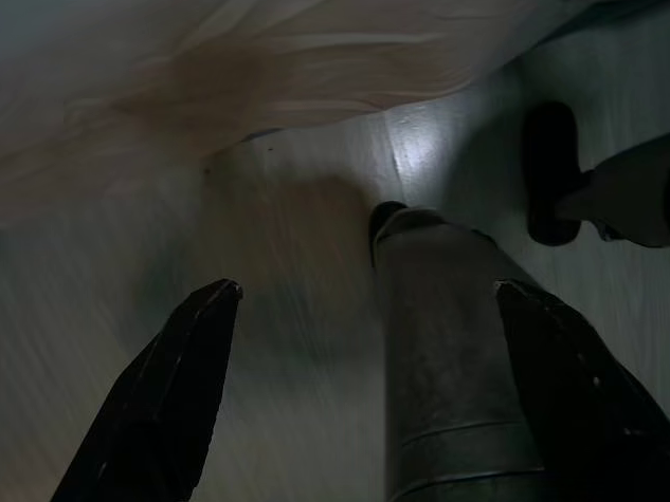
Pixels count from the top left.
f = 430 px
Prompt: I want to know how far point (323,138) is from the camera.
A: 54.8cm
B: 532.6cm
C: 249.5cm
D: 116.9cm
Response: A

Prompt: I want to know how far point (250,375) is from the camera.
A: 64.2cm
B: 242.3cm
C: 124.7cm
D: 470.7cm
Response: A

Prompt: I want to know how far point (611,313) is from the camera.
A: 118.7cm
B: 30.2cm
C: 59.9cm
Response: C

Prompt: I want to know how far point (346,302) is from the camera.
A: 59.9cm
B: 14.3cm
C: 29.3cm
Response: A

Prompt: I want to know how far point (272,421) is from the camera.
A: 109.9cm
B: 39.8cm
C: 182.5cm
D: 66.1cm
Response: D

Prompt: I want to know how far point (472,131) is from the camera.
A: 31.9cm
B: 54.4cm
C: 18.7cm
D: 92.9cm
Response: B

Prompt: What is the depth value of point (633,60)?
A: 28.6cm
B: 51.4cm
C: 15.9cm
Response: B

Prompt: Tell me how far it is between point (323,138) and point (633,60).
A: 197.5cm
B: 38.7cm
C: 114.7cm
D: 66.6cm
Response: B

